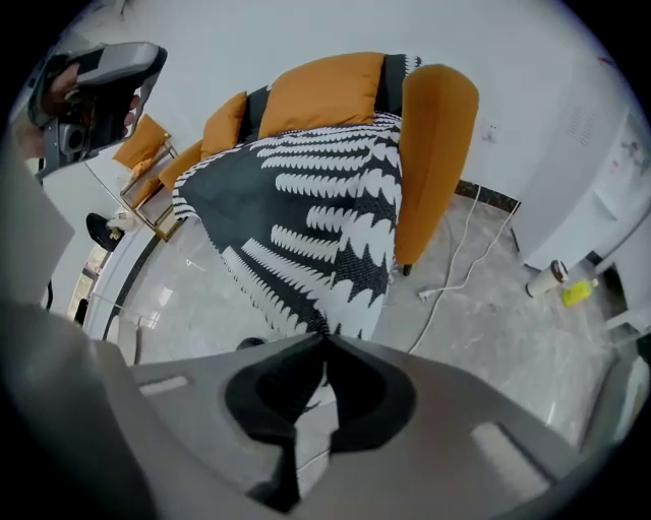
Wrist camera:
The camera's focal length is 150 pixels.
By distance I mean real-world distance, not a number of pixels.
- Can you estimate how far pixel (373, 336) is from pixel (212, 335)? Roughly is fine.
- 0.62 m
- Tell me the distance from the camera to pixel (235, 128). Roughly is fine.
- 0.62 m
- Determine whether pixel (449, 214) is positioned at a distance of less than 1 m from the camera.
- yes
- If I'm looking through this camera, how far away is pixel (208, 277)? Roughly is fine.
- 0.66 m
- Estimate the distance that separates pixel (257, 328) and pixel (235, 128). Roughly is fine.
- 1.02 m
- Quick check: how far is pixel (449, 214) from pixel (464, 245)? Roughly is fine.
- 0.19 m
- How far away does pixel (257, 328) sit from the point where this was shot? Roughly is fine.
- 0.49 m
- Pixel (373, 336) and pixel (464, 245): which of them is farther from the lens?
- pixel (464, 245)
